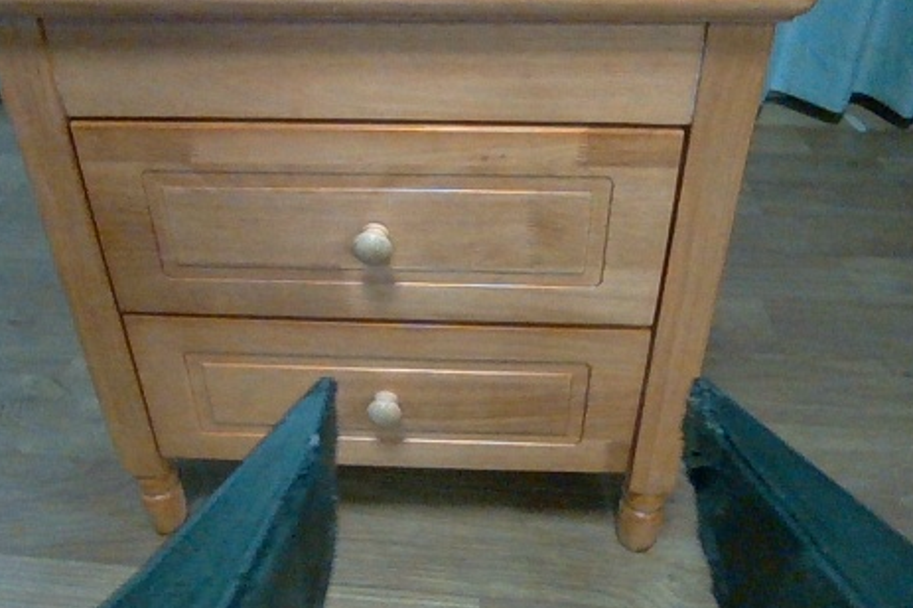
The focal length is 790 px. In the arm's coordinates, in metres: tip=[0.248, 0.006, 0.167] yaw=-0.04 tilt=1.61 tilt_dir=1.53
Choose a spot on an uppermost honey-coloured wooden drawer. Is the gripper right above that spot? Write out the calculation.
Uppermost honey-coloured wooden drawer: pixel (377, 229)
Spot straight below the gripper: below the picture
Gap right in the picture ≈ -0.048 m
Gap up in the picture ≈ 0.360 m
Picture right, in the arm's axes = (cos(yaw), sin(yaw)) = (cos(-0.04), sin(-0.04)) = (0.999, -0.040)
Picture up, in the arm's axes = (-sin(yaw), cos(yaw)) = (0.040, 0.999)
Move = gap right × picture right + gap up × picture up = -0.048 × (0.999, -0.040) + 0.360 × (0.040, 0.999) = (-0.034, 0.362) m
Goal = tip + move = (0.248, 0.006) + (-0.034, 0.362) = (0.214, 0.368) m
Length of the move = √((-0.034)² + 0.362²) = 0.364 m
Lined up (within 0.02 m)? 0.364 ≥ 0.02, so no
